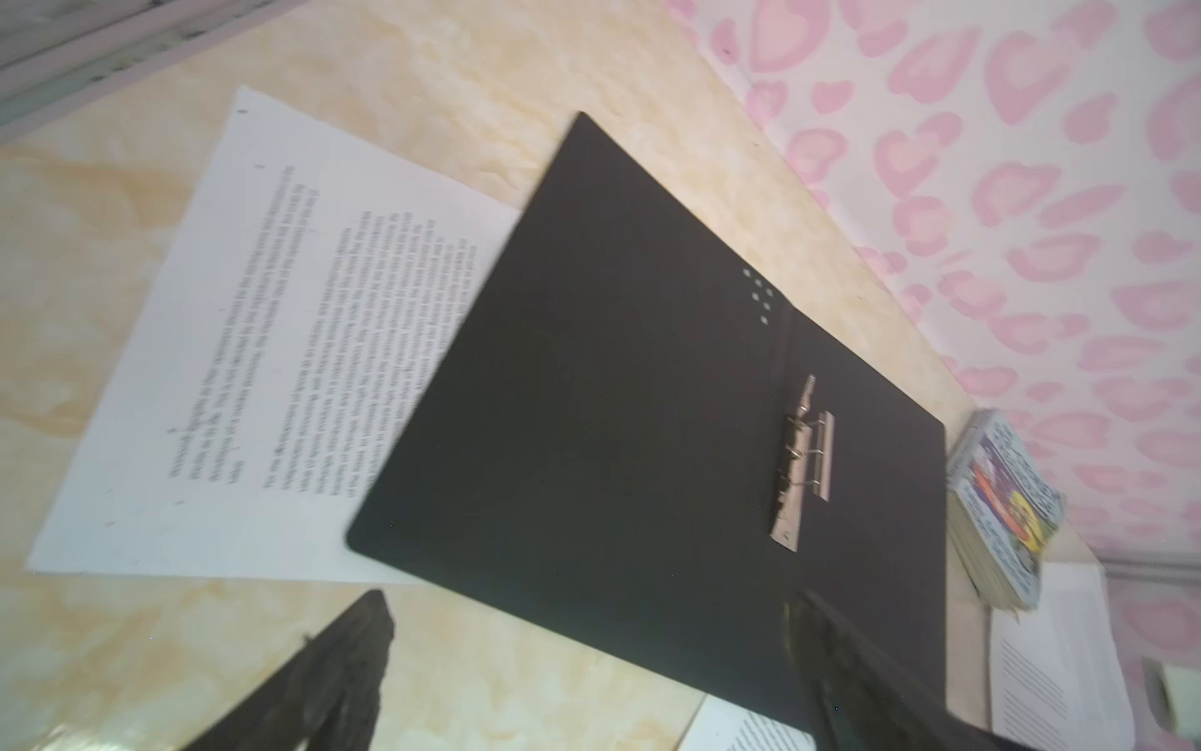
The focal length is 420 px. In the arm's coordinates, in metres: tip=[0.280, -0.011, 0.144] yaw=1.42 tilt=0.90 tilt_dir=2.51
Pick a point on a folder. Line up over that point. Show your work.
Folder: at (577, 489)
Where the gripper would land: (442, 566)
Offset right in the image ≈ 0.073 m
Offset up in the image ≈ 0.035 m
Image right, in the arm's axes = (cos(yaw), sin(yaw)) = (cos(1.42), sin(1.42)) = (0.150, 0.989)
Image up, in the arm's axes = (-sin(yaw), cos(yaw)) = (-0.989, 0.150)
Move = offset right × image right + offset up × image up = 0.073 × (0.150, 0.989) + 0.035 × (-0.989, 0.150) = (-0.024, 0.077) m
Goal = tip + move = (0.280, -0.011) + (-0.024, 0.077) = (0.256, 0.066) m
Length of the move = √((-0.024)² + 0.077²) = 0.081 m
Lined up to begin with (within 0.02 m)? 0.081 ≥ 0.02, so no
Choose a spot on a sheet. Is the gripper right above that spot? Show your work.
Sheet: at (331, 256)
Where the gripper would land: (442, 566)
Offset right in the image ≈ -0.068 m
Offset up in the image ≈ 0.139 m
Image right, in the arm's axes = (cos(yaw), sin(yaw)) = (cos(1.42), sin(1.42)) = (0.150, 0.989)
Image up, in the arm's axes = (-sin(yaw), cos(yaw)) = (-0.989, 0.150)
Move = offset right × image right + offset up × image up = -0.068 × (0.150, 0.989) + 0.139 × (-0.989, 0.150) = (-0.148, -0.046) m
Goal = tip + move = (0.280, -0.011) + (-0.148, -0.046) = (0.132, -0.057) m
Length of the move = √((-0.148)² + (-0.046)²) = 0.155 m
Lined up (within 0.02 m)? 0.155 ≥ 0.02, so no
